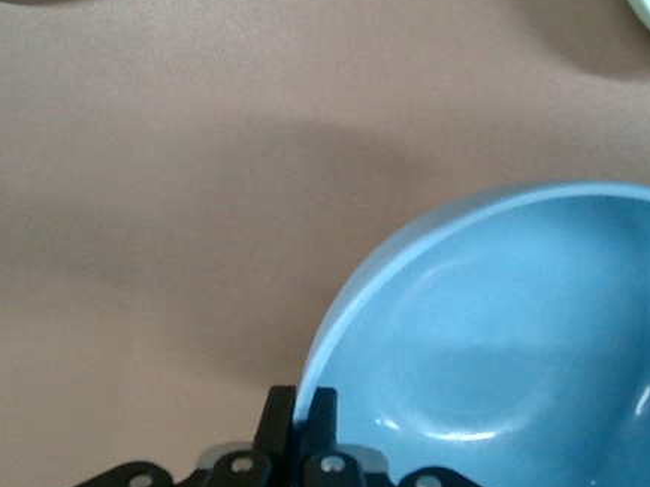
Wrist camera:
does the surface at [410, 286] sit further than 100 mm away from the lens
Yep.
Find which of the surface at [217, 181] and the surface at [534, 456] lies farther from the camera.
The surface at [217, 181].
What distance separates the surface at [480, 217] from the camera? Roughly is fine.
Around 124 mm.
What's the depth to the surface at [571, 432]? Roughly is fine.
Around 186 mm.
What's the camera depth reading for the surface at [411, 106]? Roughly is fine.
Around 256 mm.
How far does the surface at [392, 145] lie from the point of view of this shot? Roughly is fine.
Around 262 mm.
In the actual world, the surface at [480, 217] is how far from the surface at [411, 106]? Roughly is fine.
Around 143 mm.
